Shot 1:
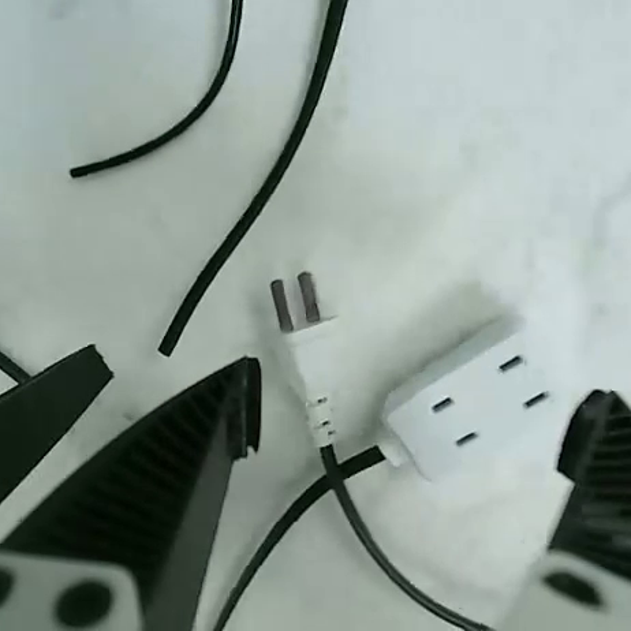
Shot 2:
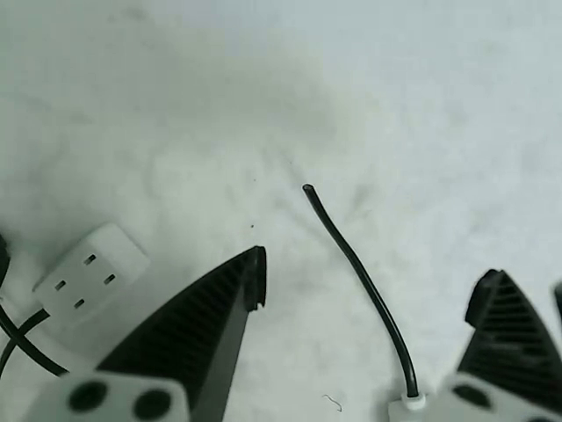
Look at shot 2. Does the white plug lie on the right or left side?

Left

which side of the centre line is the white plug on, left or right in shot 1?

Right

